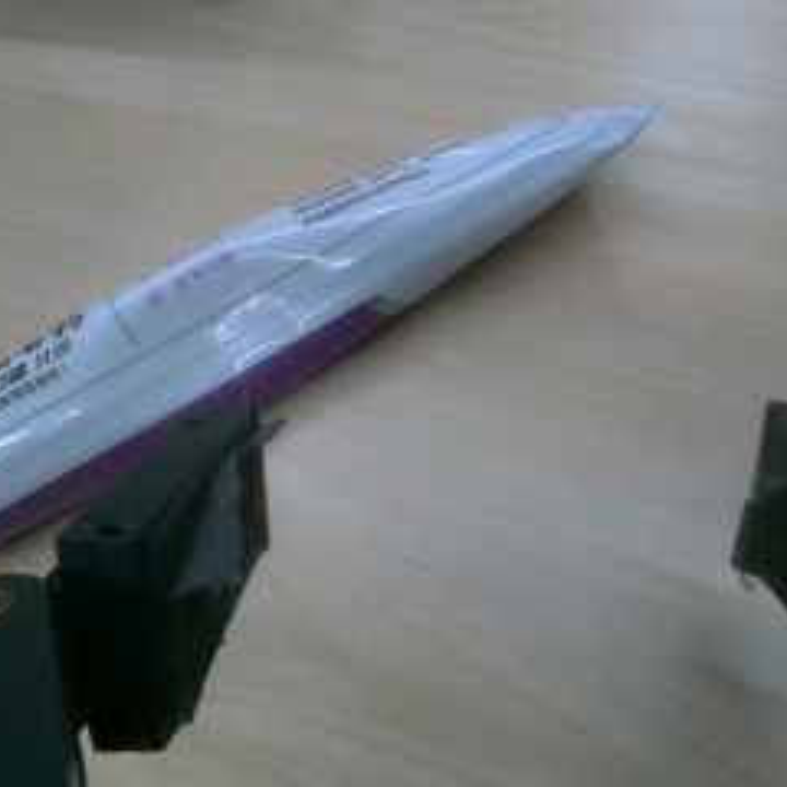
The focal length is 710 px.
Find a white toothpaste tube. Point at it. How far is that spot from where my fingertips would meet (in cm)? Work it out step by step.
Where the fingertips would meet: at (497, 448), depth ≈ 11.2 cm
White toothpaste tube: at (214, 332), depth ≈ 14.8 cm
Forward = object depth − fingertip depth = 14.8 − 11.2 = 3.6 cm
Right of the fingertips ≈ -5.6 cm
Down from the fingertips ≈ -2.1 cm
Straight-line distance = √(forward² + right² + down²) = √(3.6² + (-5.6)² + (-2.1)²) = 7.0 cm
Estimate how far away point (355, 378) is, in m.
0.163
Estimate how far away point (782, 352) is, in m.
0.148
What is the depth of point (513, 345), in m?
0.160
